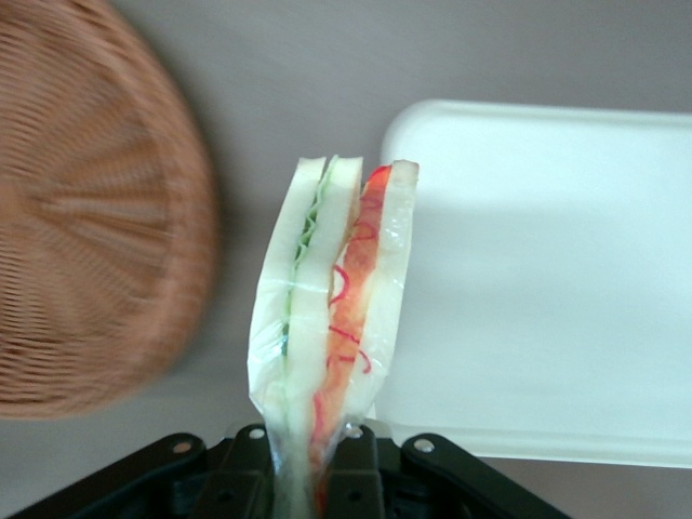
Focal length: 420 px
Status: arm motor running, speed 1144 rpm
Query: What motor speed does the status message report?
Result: 1144 rpm
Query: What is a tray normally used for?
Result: It is used for holding or carrying things such as food.
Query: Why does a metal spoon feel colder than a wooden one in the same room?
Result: Metal conducts heat away from your hand faster than wood does.
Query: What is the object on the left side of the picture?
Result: A round woven wicker basket
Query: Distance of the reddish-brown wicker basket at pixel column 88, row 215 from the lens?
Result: 28.4 cm
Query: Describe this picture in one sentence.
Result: A black gripper is at a wrapped sandwich on a grey surface, with a round woven item on one side and a pale rectangular tray on the other.
